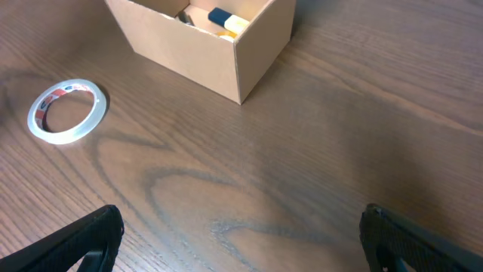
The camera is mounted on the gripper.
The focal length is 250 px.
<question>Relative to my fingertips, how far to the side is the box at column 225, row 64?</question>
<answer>0.016 meters to the left</answer>
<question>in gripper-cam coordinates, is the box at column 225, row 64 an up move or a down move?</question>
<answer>Up</answer>
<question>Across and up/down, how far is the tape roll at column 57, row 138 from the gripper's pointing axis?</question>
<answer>0.224 meters to the left / 0.056 meters down</answer>
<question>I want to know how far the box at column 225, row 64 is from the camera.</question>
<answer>Around 0.258 meters</answer>
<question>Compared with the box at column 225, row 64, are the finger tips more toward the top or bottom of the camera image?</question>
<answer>Bottom</answer>
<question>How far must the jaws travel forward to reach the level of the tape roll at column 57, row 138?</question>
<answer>Around 0.195 meters</answer>
